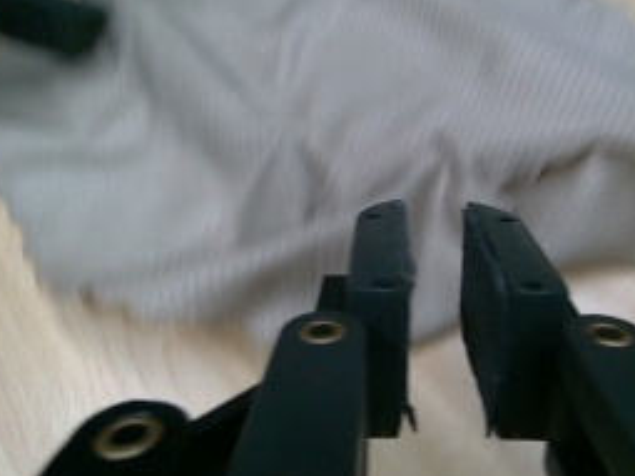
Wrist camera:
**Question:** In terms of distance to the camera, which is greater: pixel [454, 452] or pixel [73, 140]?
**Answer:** pixel [73, 140]

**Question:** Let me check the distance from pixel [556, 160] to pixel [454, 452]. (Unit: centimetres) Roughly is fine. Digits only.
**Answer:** 9

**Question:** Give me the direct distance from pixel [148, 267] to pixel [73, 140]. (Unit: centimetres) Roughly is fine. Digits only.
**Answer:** 6

